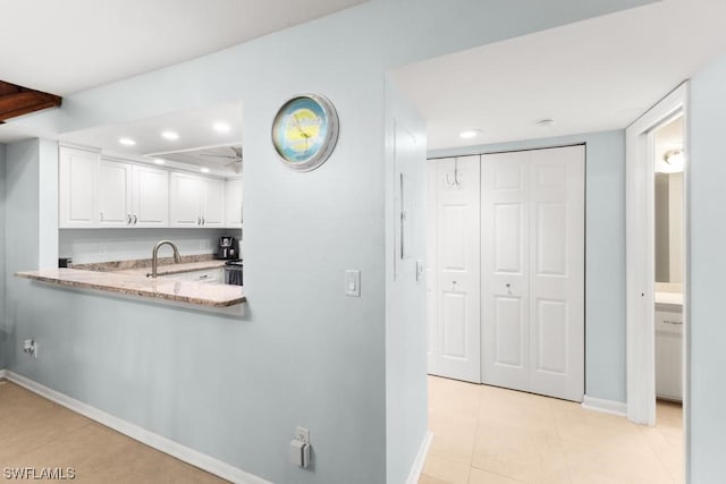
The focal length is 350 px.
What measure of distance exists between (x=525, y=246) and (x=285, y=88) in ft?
7.63

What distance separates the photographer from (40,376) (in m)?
2.99

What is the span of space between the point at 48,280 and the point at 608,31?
3.62 m

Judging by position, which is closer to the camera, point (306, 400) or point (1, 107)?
point (306, 400)

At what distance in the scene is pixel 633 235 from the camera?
2516 millimetres

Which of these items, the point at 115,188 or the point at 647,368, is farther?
the point at 115,188

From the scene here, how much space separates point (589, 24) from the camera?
127 centimetres

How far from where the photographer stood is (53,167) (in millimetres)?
3039

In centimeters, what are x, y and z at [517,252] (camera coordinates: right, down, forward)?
(134, 9, 305)

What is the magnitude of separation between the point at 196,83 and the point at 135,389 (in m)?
2.02

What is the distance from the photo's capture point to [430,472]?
6.78 feet

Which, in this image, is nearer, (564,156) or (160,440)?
(160,440)

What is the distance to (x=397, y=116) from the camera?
5.71 feet

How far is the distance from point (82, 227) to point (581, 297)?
4407mm

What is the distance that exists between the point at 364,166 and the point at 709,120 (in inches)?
59.8

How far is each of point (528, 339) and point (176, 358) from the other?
2.71 metres

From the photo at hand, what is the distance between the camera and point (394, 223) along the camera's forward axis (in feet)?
5.60

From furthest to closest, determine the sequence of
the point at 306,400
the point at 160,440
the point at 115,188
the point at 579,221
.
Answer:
the point at 115,188, the point at 579,221, the point at 160,440, the point at 306,400

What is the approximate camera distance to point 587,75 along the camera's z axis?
5.47 feet

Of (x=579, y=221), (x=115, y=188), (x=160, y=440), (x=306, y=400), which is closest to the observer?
(x=306, y=400)

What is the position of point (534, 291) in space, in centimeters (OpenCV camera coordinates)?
(146, 42, 299)

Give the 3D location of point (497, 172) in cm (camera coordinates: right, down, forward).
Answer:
(118, -61, 310)

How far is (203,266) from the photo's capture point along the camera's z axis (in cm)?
437
